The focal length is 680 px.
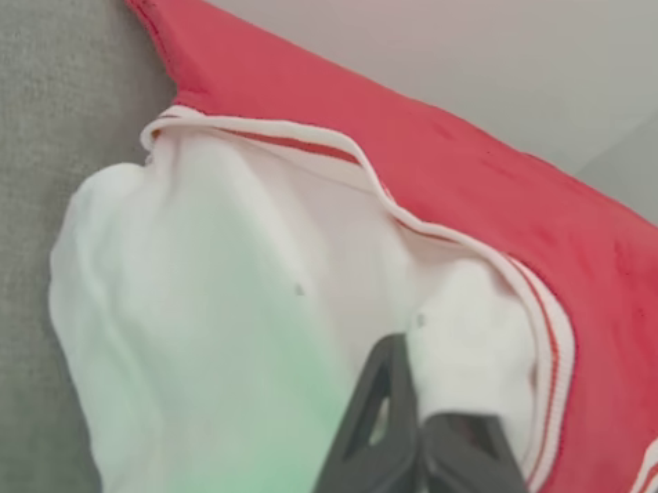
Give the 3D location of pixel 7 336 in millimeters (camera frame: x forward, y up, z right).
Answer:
(173, -21, -75)

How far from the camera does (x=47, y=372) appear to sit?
173 mm

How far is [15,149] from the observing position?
8.09 inches

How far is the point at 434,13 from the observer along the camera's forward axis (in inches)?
21.10

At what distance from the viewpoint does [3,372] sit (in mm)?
168

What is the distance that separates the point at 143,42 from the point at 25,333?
0.136 m

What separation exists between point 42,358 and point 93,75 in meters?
0.111

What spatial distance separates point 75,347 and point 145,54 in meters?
0.135

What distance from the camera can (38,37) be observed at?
0.240 meters

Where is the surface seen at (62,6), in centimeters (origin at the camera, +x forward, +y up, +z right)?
(25.7, 8.6, -9.4)

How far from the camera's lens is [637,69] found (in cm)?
62.4

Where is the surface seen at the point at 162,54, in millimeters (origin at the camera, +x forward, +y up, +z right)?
(262, 71, -61)

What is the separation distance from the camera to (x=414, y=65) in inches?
22.86

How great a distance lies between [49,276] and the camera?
18.8 centimetres

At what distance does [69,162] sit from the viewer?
0.213 metres
